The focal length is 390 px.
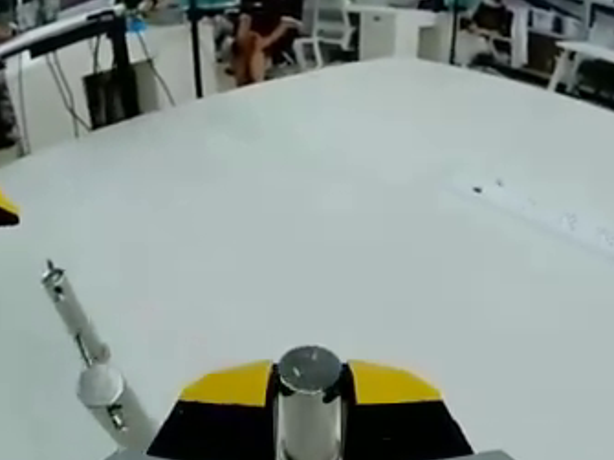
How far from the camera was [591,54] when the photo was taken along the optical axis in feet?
7.039

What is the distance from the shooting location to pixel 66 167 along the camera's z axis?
0.407 metres

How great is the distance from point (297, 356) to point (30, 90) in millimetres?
2161

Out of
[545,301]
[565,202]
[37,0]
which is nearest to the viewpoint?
[545,301]

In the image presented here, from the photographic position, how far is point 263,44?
6.658 ft

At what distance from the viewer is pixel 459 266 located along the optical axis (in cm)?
26.2

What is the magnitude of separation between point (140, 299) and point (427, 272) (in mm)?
194

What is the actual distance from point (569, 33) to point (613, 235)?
516.2cm

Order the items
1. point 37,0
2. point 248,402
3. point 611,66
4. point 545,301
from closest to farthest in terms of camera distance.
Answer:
point 248,402 < point 545,301 < point 611,66 < point 37,0

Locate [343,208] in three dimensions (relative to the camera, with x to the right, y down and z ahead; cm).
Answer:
(3.1, -1.8, 32.8)

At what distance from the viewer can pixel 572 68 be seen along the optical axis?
277.5cm

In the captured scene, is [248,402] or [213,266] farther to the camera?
[213,266]

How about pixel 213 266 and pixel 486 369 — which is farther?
pixel 213 266

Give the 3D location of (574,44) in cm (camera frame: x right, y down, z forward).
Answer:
(213.3, -137.4, 225.4)

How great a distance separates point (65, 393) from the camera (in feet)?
0.559

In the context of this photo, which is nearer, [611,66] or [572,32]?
[611,66]

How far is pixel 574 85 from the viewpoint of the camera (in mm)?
3044

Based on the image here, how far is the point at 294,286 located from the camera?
25.0 cm

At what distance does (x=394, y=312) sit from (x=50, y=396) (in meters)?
0.209

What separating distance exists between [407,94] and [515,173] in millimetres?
305

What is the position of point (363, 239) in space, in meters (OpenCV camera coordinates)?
(0.043, 0.007, 0.292)

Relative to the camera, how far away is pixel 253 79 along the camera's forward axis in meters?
2.075

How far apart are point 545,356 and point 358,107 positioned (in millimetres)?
462
